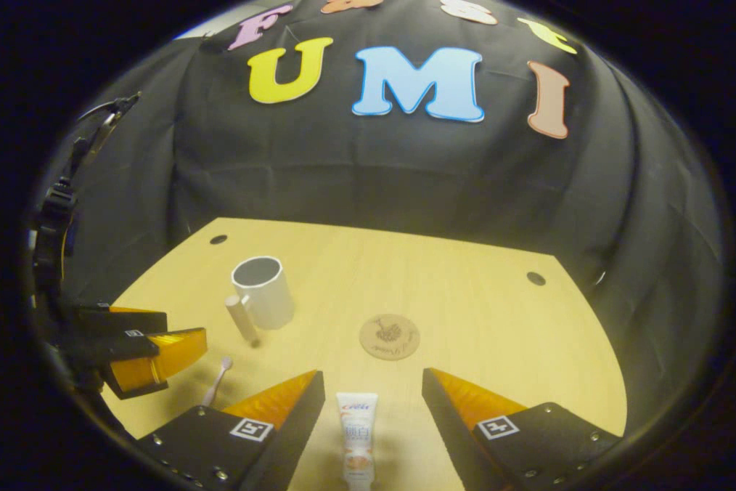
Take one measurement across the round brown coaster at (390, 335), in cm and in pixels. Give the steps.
Real size ~ 9.2 cm
Edge pixels: (359, 337), (419, 337)
Size in the image = 419 - 359 = 60 px
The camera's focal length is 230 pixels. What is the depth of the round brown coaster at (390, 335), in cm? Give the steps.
Distance from the camera = focal length * real size / size in the image = 230 * 9.2 / 60 = 35.3 cm
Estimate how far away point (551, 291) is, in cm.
42.7
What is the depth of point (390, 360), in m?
0.30
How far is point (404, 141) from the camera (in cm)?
54.3
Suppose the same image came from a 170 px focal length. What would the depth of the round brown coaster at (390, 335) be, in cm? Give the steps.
Distance from the camera = focal length * real size / size in the image = 170 * 9.2 / 60 = 26.1 cm
